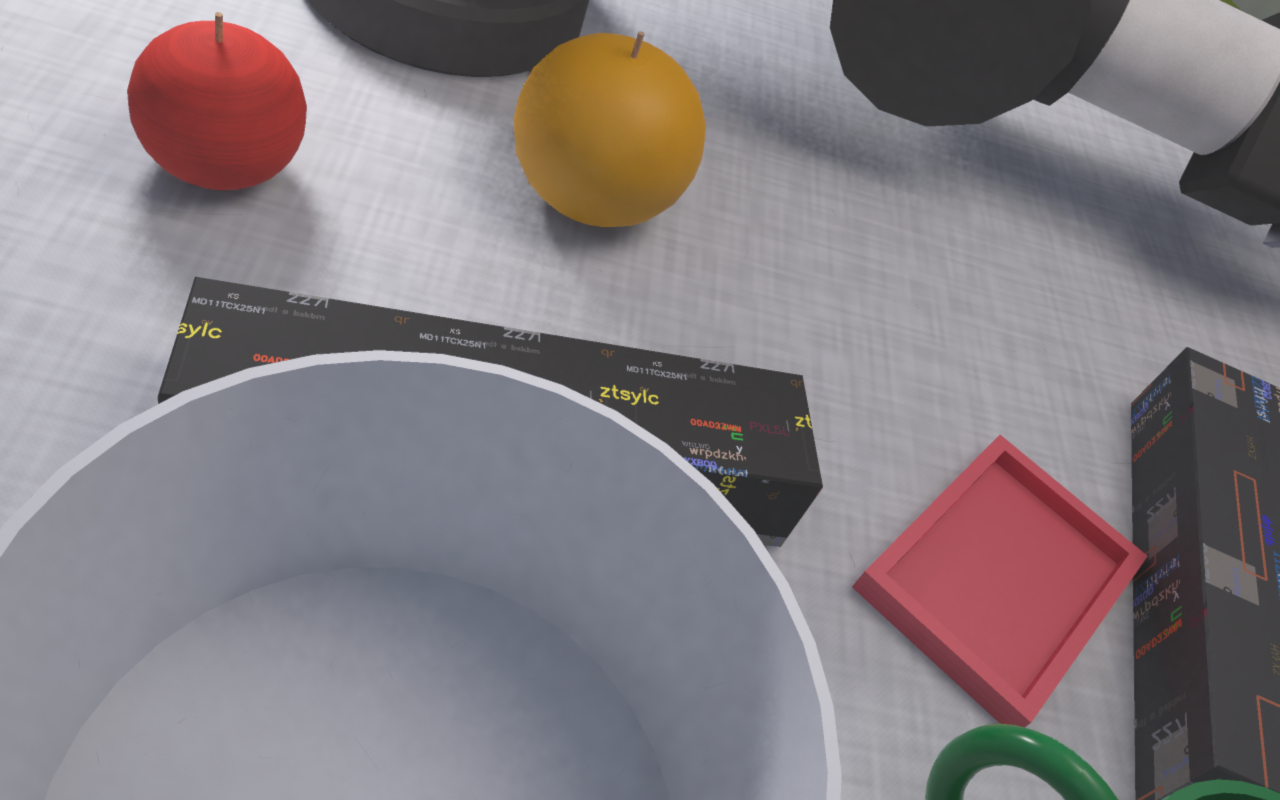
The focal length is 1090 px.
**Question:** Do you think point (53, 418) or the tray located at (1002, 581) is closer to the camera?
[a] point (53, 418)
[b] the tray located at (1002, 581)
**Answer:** a

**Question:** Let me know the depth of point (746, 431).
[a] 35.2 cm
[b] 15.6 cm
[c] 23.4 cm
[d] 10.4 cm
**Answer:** a

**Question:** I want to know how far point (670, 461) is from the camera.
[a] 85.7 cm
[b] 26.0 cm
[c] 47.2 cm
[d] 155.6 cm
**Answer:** b

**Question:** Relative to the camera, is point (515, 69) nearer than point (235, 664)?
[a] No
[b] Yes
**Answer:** a

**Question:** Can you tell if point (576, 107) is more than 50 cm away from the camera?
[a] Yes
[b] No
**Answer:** b

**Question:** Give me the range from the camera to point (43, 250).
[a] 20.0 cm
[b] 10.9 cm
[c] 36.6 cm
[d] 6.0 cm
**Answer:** c

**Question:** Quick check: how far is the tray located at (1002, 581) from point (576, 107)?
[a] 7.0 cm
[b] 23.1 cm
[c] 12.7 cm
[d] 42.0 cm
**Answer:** b

